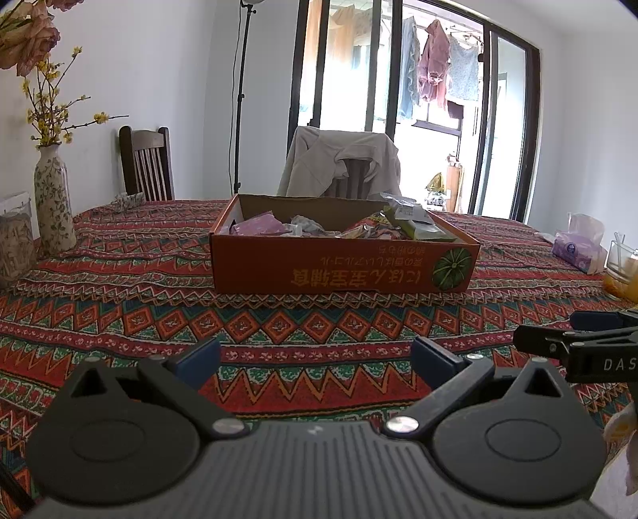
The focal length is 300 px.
Looking through the camera, point <514, 466> is about 0.038 m away.
From the lens, point <349, 78> is about 1.922 m away.
Point <244, 396> sits 0.197 m from the camera.
Point <510, 141> appears at a camera distance of 2.336 m.
The distance from point <161, 213> to point <244, 396> is 0.565 m.
